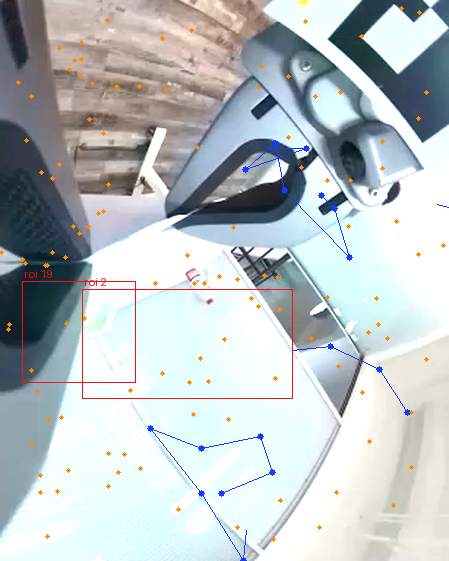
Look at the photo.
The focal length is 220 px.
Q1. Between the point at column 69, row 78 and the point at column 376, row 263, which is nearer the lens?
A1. the point at column 69, row 78

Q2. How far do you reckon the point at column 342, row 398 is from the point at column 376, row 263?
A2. 1.12 m

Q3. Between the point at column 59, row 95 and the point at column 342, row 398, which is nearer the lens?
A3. the point at column 59, row 95

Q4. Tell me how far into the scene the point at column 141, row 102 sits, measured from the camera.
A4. 0.79 m

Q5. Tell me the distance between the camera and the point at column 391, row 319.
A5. 1.74 m

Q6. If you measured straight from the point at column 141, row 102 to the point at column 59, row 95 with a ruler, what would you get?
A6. 0.38 m

